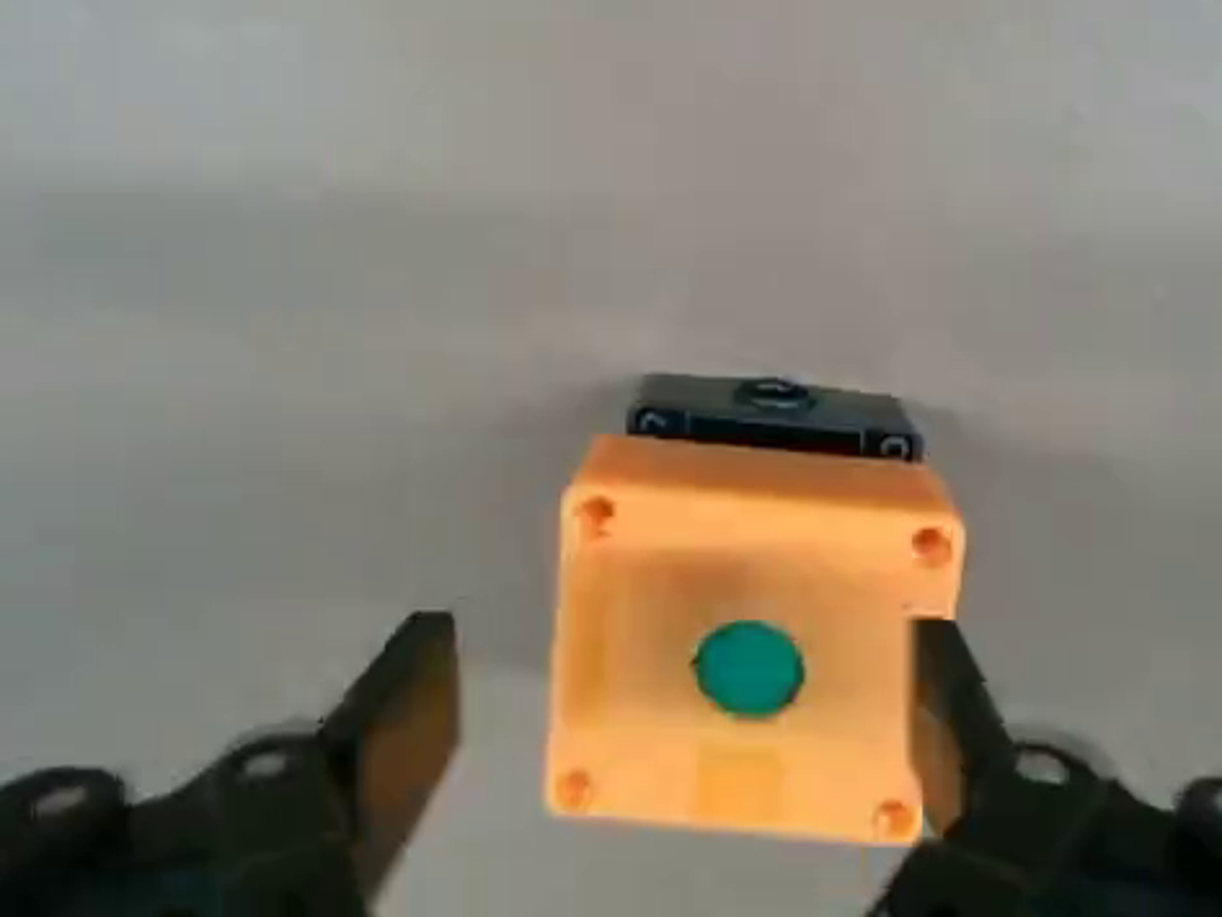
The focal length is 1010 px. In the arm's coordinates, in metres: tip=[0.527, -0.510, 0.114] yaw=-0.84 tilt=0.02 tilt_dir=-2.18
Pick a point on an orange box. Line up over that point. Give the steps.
Orange box: at (688, 541)
Where the gripper would land: (700, 558)
Gap right in the picture: about -0.002 m
Gap up in the picture: about 0.003 m
Picture right, in the arm's axes = (cos(yaw), sin(yaw)) = (cos(-0.84), sin(-0.84)) = (0.667, -0.745)
Picture up, in the arm's axes = (-sin(yaw), cos(yaw)) = (0.745, 0.667)
Move = gap right * picture right + gap up * picture up = -0.002 * (0.667, -0.745) + 0.003 * (0.745, 0.667) = (0.001, 0.003) m
New position = tip + move = (0.527, -0.510) + (0.001, 0.003) = (0.528, -0.507) m
Distance to move = sqrt(0.001^2 + 0.003^2) = 0.003 m
Lined up already (within 0.02 m)? 0.003 < 0.02, so yes
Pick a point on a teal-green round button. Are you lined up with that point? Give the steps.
Teal-green round button: at (750, 665)
Where the gripper would land: (700, 558)
Gap right in the picture: about 0.010 m
Gap up in the picture: about -0.022 m
Picture right, in the arm's axes = (cos(yaw), sin(yaw)) = (cos(-0.84), sin(-0.84)) = (0.667, -0.745)
Picture up, in the arm's axes = (-sin(yaw), cos(yaw)) = (0.745, 0.667)
Move = gap right * picture right + gap up * picture up = 0.010 * (0.667, -0.745) + (-0.022) * (0.745, 0.667) = (-0.010, -0.022) m
New position = tip + move = (0.527, -0.510) + (-0.010, -0.022) = (0.517, -0.532) m
Distance to move = sqrt((-0.010)^2 + (-0.022)^2) = 0.024 m
Lined up (within 0.02 m)? 0.024 >= 0.02, so no
